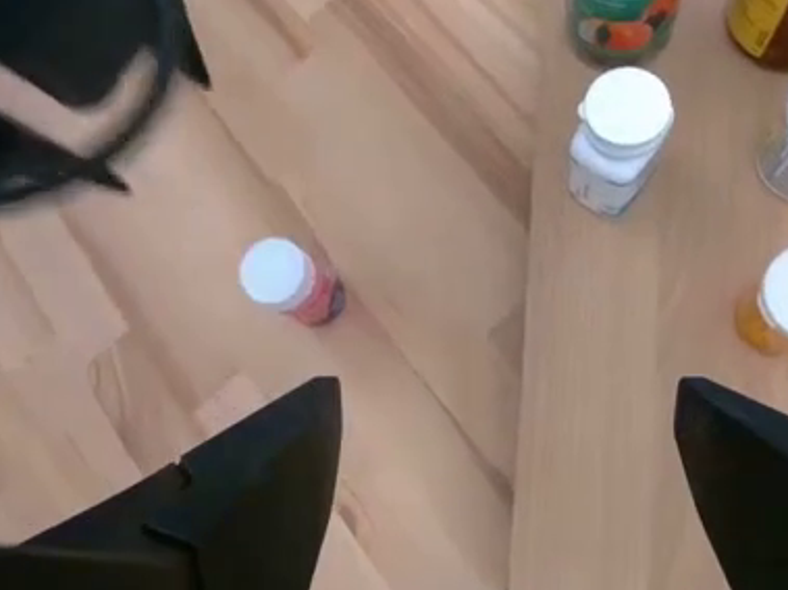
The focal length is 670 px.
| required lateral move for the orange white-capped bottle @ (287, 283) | Left |
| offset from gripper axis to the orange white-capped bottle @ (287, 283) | Left by 0.10 m, then down by 0.07 m |
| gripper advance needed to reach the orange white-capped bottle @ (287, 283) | 0.25 m |
